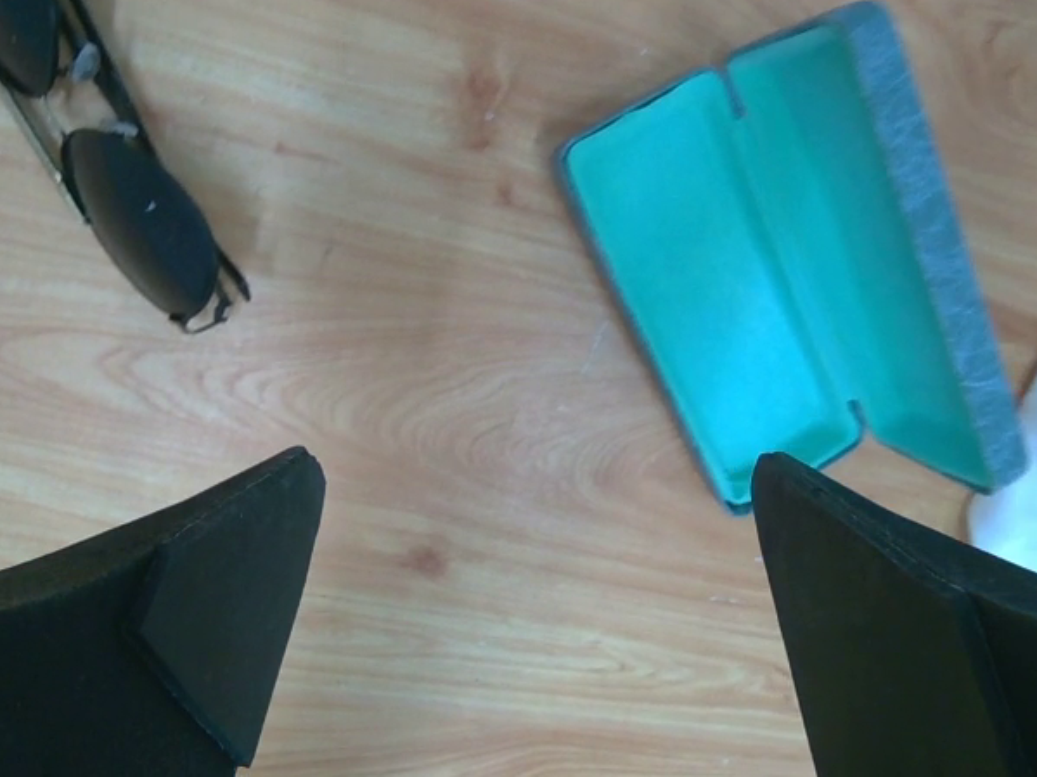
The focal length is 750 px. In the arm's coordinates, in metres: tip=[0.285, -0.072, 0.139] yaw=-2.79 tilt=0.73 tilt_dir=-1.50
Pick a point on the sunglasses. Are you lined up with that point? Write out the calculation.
Sunglasses: pixel (96, 139)
Going straight down, the gripper lands at: (457, 358)
Error right in the image ≈ -0.105 m
Error up in the image ≈ 0.070 m
Image right, in the arm's axes = (cos(yaw), sin(yaw)) = (cos(-2.79), sin(-2.79)) = (-0.939, -0.344)
Image up, in the arm's axes = (-sin(yaw), cos(yaw)) = (0.344, -0.939)
Move = error right · image right + error up · image up = -0.105 · (-0.939, -0.344) + 0.070 · (0.344, -0.939) = (0.123, -0.030) m
Goal = tip + move = (0.285, -0.072) + (0.123, -0.030) = (0.408, -0.102) m
Distance to move = √(0.123² + (-0.030)²) = 0.127 m
Lined up (within 0.02 m)? 0.127 ≥ 0.02, so no
